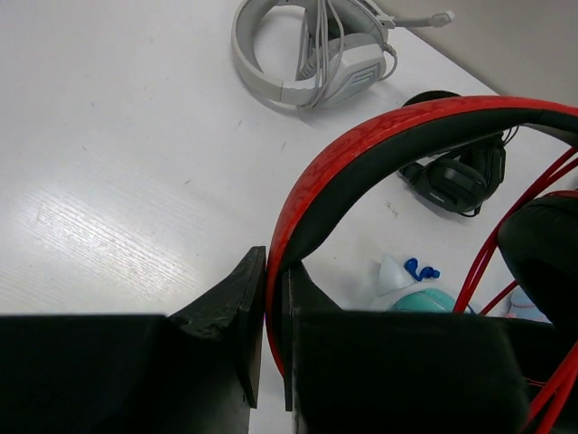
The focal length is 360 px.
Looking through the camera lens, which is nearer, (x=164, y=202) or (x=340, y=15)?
(x=164, y=202)

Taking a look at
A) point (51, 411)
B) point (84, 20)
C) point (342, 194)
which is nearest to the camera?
point (51, 411)

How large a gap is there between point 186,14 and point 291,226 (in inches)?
18.70

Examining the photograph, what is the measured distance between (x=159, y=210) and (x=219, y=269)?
9.7 cm

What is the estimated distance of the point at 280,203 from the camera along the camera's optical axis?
451 millimetres

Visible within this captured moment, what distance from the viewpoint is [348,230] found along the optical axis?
47.1 centimetres

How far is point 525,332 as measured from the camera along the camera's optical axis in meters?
0.177

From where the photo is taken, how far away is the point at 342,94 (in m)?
0.451

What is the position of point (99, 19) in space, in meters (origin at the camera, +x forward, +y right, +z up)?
(0.435, -0.235, 0.249)

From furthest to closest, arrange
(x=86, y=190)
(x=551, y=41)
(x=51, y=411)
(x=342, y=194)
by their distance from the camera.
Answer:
(x=551, y=41) > (x=86, y=190) > (x=342, y=194) > (x=51, y=411)

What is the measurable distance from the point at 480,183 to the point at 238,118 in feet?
1.071

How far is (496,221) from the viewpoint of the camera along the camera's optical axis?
21.72 inches

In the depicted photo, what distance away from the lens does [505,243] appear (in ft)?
0.569

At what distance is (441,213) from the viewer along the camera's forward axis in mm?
523

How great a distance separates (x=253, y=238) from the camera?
43.0 centimetres

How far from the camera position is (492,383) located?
0.035 meters

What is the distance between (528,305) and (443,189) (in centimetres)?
19.4

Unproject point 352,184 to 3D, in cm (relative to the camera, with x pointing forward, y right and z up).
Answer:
(11.3, 2.0, 1.1)

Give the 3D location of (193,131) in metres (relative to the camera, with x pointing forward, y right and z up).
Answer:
(0.438, -0.118, 0.110)

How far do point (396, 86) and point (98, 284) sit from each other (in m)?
0.494

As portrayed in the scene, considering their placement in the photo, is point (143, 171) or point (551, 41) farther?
point (551, 41)

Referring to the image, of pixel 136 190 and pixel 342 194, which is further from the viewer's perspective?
pixel 136 190

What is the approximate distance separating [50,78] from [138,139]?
119mm
